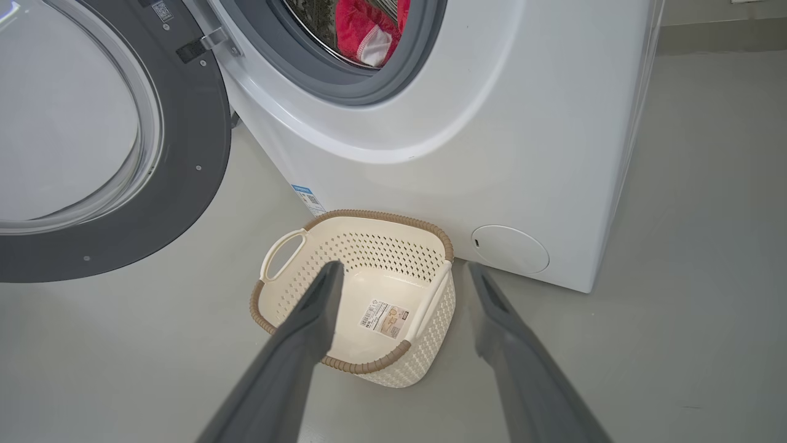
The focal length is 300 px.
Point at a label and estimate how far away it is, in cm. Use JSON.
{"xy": [383, 319], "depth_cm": 49.2}
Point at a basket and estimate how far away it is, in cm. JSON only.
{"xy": [391, 250], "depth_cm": 52.0}
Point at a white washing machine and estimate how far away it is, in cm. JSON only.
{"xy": [471, 137], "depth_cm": 30.9}
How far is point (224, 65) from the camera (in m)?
0.446
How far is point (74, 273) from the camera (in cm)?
40.2
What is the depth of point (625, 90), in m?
0.206
